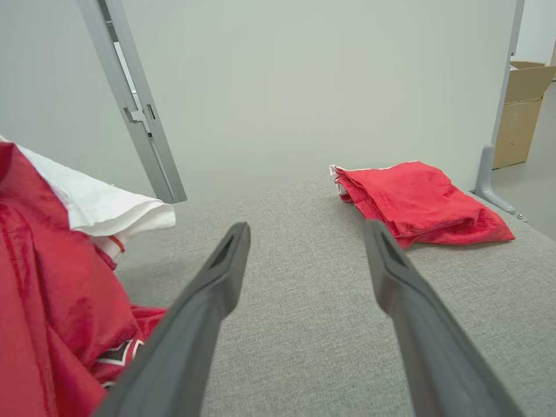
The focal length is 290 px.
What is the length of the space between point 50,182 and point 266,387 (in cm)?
22.4

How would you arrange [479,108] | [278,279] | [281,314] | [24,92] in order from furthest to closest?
[479,108] > [24,92] > [278,279] > [281,314]

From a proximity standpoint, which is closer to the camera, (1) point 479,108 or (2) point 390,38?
(2) point 390,38

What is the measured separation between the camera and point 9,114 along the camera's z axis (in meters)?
0.655

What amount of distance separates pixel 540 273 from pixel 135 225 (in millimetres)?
384

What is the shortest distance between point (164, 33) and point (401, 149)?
0.693m

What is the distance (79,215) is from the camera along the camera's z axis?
8.83 inches

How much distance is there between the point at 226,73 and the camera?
684 millimetres

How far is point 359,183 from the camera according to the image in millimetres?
327

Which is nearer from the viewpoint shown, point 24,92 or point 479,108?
point 24,92

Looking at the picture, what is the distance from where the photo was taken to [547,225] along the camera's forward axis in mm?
954

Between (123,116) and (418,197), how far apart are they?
2.222 ft

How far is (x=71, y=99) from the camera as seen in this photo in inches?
26.04

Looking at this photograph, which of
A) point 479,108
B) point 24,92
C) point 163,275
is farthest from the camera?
point 479,108

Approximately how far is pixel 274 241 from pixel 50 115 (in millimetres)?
659

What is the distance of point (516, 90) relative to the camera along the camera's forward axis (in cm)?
114.8

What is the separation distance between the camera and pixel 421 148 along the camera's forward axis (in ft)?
2.828

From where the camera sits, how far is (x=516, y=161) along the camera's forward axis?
1364mm

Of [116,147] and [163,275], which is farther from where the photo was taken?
[116,147]

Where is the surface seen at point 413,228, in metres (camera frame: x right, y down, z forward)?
(0.138, 0.020, 0.282)

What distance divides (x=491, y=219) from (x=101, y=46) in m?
0.779

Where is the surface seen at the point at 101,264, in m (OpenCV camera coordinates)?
(-0.136, 0.043, 0.226)

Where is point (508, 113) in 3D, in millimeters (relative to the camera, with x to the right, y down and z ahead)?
(1042, -432, 1204)
